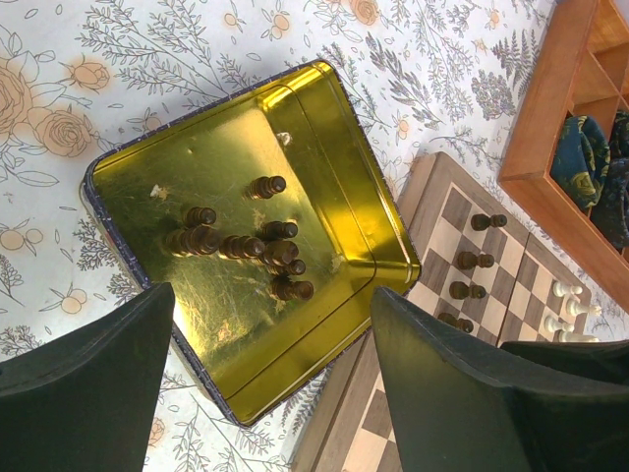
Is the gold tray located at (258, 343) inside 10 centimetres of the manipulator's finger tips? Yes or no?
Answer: No
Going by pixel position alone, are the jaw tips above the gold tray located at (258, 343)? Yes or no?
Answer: Yes
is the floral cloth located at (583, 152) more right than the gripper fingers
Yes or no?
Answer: Yes
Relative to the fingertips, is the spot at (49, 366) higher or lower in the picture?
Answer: Lower
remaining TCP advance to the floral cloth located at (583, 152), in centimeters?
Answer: 25.0 centimetres
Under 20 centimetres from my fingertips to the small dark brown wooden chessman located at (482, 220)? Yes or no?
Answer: No
